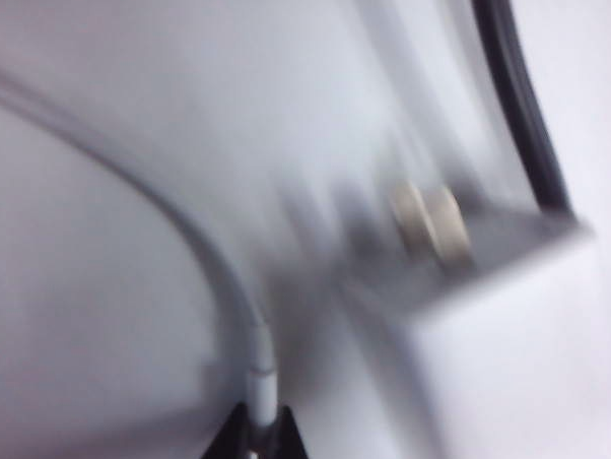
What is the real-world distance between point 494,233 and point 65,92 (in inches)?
3.35

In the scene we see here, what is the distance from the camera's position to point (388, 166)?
100mm

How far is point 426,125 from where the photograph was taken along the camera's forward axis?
101 mm

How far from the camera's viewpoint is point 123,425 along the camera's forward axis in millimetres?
95

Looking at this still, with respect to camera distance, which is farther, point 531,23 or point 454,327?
point 531,23

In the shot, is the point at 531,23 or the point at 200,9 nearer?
the point at 200,9

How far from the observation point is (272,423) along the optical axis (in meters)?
0.094

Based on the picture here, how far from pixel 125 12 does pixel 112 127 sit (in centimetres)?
1.9

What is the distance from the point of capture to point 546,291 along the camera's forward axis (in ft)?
0.259

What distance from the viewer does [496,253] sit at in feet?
0.284

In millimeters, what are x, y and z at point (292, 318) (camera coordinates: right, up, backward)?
(-3, -20, -101)

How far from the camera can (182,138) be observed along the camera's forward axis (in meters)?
0.086

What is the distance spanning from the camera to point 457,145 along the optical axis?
10.4 centimetres

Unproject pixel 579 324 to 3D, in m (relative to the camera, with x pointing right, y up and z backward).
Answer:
(0.049, -0.017, -0.083)

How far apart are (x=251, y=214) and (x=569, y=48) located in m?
0.084

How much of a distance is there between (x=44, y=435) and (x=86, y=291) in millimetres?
30

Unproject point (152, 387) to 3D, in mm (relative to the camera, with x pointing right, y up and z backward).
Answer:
(-31, -32, -95)

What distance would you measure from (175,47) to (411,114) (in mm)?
50

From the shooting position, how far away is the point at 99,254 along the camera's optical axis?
0.282 feet

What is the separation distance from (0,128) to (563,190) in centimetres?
10.9
